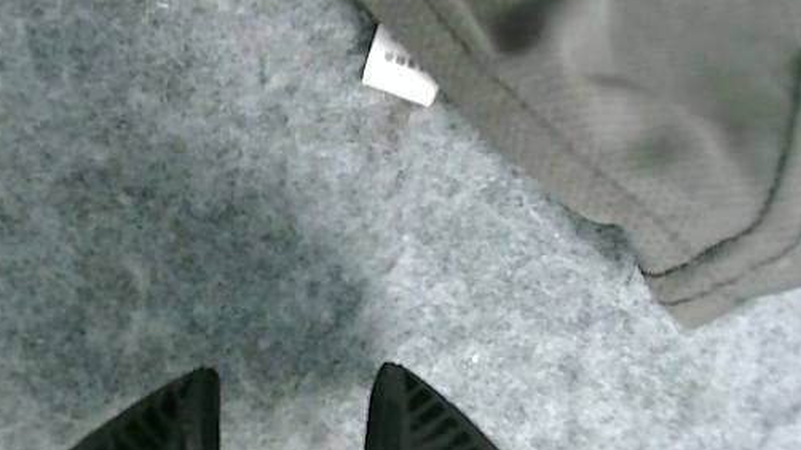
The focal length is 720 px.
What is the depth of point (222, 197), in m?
0.133
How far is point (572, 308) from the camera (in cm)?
13.7
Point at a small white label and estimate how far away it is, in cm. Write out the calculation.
Pixel: (399, 64)
Endpoints: (369, 53), (429, 76)
Span in pixels = sqrt((429 - 369)^2 + (76 - 53)^2) = 64 px
Actual span: about 1.2 cm
Depth = focal length * actual span / span in pixels = 720 * 1.2 / 64 = 13.5 cm
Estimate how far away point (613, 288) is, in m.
0.139
